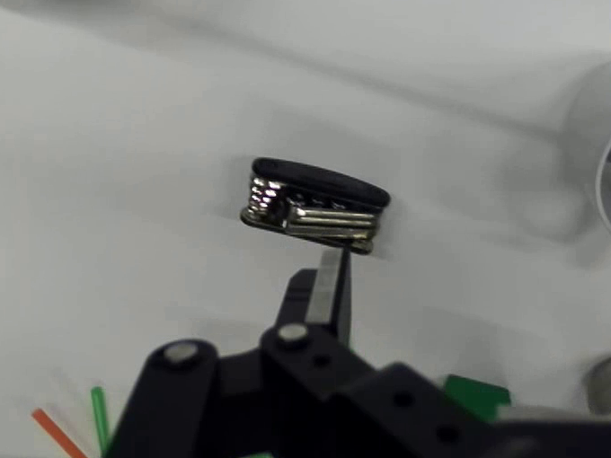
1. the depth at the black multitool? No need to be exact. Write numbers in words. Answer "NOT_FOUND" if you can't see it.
three hundred eighty-three millimetres
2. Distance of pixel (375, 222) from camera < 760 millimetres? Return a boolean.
true
